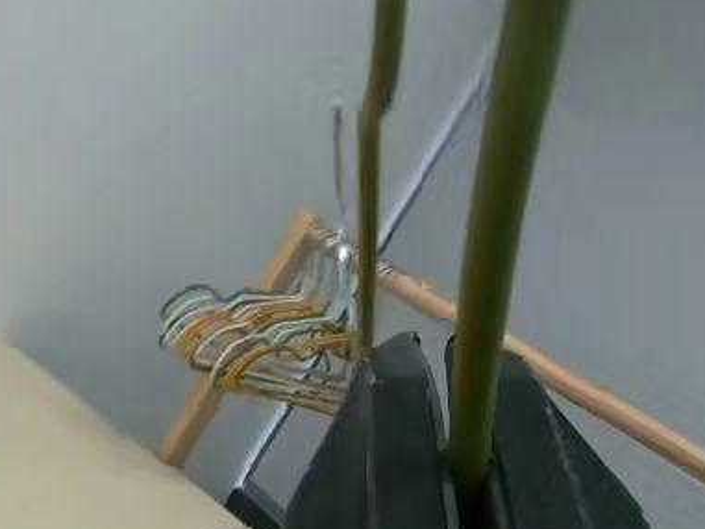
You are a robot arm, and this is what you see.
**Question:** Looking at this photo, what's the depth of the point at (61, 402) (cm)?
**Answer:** 77.4 cm

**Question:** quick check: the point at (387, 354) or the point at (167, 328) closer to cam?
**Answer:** the point at (387, 354)

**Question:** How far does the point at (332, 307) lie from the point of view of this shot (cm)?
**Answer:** 81.5 cm

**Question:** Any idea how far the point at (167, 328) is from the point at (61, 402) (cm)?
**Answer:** 16.6 cm

